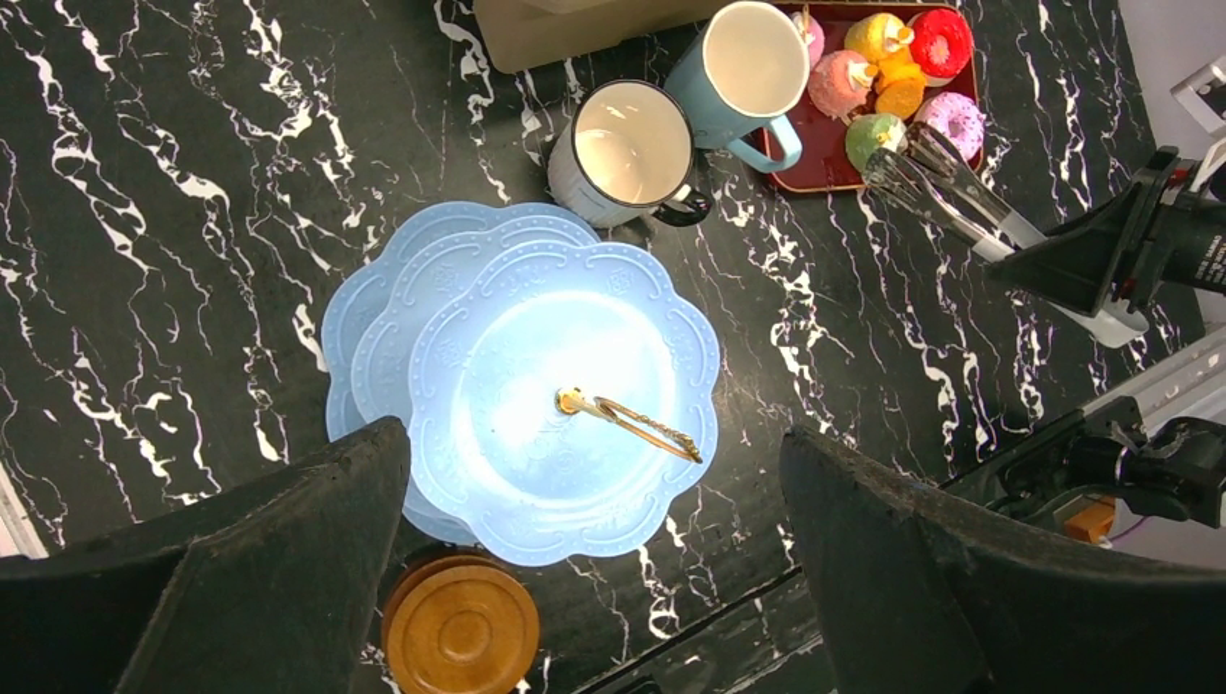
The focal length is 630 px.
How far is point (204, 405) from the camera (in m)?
0.44
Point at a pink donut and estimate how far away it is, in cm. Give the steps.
Pixel: (952, 112)
Edges: (929, 99), (983, 141)
Apparent size = sqrt((983 - 929)^2 + (141 - 99)^2) = 68 px
Physical size: about 6.6 cm
Distance = focal length * physical size / apparent size = 630 * 6.6 / 68 = 61.1 cm
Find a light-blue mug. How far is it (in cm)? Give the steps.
Pixel: (738, 78)
Edges: (669, 77), (804, 90)
Apparent size = sqrt((804 - 669)^2 + (90 - 77)^2) = 136 px
Physical size: about 9.9 cm
Distance = focal length * physical size / apparent size = 630 * 9.9 / 136 = 45.9 cm
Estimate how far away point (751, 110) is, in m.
0.44
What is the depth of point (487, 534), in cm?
28.1
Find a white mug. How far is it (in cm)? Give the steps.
Pixel: (623, 151)
Edges: (627, 81), (630, 220)
Apparent size = sqrt((630 - 627)^2 + (220 - 81)^2) = 139 px
Physical size: about 9.3 cm
Distance = focal length * physical size / apparent size = 630 * 9.3 / 139 = 42.2 cm
